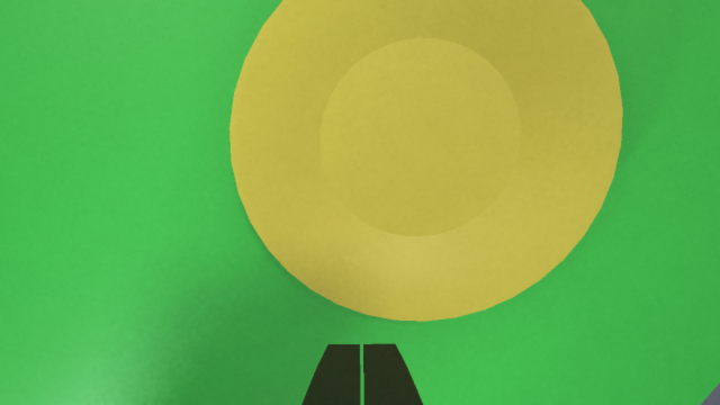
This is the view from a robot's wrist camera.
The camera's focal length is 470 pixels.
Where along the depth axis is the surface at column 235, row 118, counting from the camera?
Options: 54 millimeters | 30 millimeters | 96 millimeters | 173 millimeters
173 millimeters
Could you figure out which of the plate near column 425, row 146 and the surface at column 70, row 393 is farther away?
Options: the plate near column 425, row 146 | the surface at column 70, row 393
the surface at column 70, row 393
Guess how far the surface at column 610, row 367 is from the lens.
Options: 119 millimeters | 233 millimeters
233 millimeters
